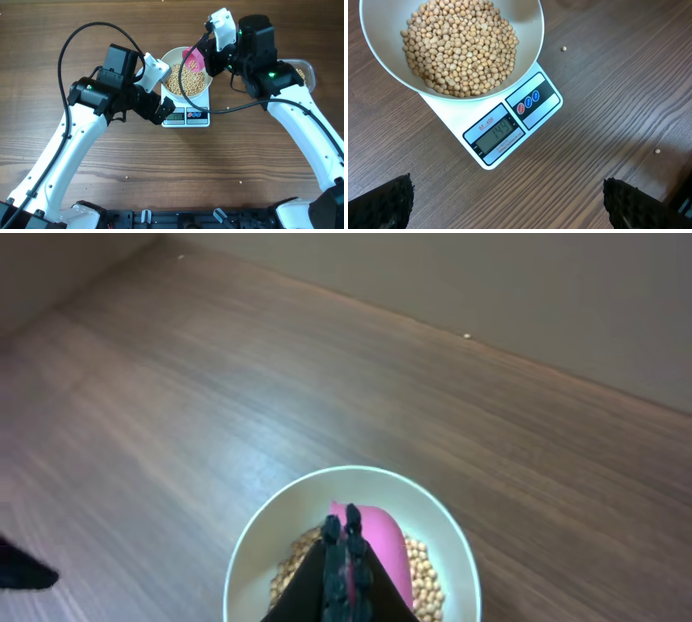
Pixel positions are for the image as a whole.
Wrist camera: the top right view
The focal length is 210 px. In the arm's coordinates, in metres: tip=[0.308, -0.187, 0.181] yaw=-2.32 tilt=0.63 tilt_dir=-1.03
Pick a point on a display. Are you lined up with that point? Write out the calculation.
Display: pixel (499, 135)
Spot straight below the gripper: (484, 159)
Error right in the image ≈ 0.018 m
Error up in the image ≈ 0.032 m
Image right, in the arm's axes = (cos(yaw), sin(yaw)) = (cos(-2.32), sin(-2.32)) = (-0.681, -0.732)
Image up, in the arm's axes = (-sin(yaw), cos(yaw)) = (0.732, -0.681)
Move = error right × image right + error up × image up = 0.018 × (-0.681, -0.732) + 0.032 × (0.732, -0.681) = (0.011, -0.035) m
New position = tip + move = (0.308, -0.187) + (0.011, -0.035) = (0.319, -0.222) m
Distance to move = √(0.011² + (-0.035)²) = 0.037 m
Lined up (within 0.02 m)? 0.037 ≥ 0.02, so no
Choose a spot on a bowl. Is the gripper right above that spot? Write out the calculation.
Bowl: pixel (379, 32)
Spot straight below the gripper: (484, 159)
Error right in the image ≈ -0.107 m
Error up in the image ≈ 0.122 m
Image right, in the arm's axes = (cos(yaw), sin(yaw)) = (cos(-2.32), sin(-2.32)) = (-0.681, -0.732)
Image up, in the arm's axes = (-sin(yaw), cos(yaw)) = (0.732, -0.681)
Move = error right × image right + error up × image up = -0.107 × (-0.681, -0.732) + 0.122 × (0.732, -0.681) = (0.162, -0.005) m
New position = tip + move = (0.308, -0.187) + (0.162, -0.005) = (0.470, -0.192) m
Distance to move = √(0.162² + (-0.005)²) = 0.162 m
Lined up (within 0.02 m)? 0.162 ≥ 0.02, so no
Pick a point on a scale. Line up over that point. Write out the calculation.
Scale: pixel (452, 117)
Spot straight below the gripper: (484, 159)
Error right in the image ≈ -0.041 m
Error up in the image ≈ 0.052 m
Image right, in the arm's axes = (cos(yaw), sin(yaw)) = (cos(-2.32), sin(-2.32)) = (-0.681, -0.732)
Image up, in the arm's axes = (-sin(yaw), cos(yaw)) = (0.732, -0.681)
Move = error right × image right + error up × image up = -0.041 × (-0.681, -0.732) + 0.052 × (0.732, -0.681) = (0.066, -0.005) m
New position = tip + move = (0.308, -0.187) + (0.066, -0.005) = (0.374, -0.192) m
Distance to move = √(0.066² + (-0.005)²) = 0.066 m
Lined up to begin with (within 0.02 m)? 0.066 ≥ 0.02, so no
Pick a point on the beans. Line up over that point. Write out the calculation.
Beans: pixel (462, 44)
Spot straight below the gripper: (484, 159)
Error right in the image ≈ -0.033 m
Error up in the image ≈ 0.132 m
Image right, in the arm's axes = (cos(yaw), sin(yaw)) = (cos(-2.32), sin(-2.32)) = (-0.681, -0.732)
Image up, in the arm's axes = (-sin(yaw), cos(yaw)) = (0.732, -0.681)
Move = error right × image right + error up × image up = -0.033 × (-0.681, -0.732) + 0.132 × (0.732, -0.681) = (0.119, -0.066) m
New position = tip + move = (0.308, -0.187) + (0.119, -0.066) = (0.427, -0.253) m
Distance to move = √(0.119² + (-0.066)²) = 0.136 m
Lined up to begin with (within 0.02 m)? 0.136 ≥ 0.02, so no
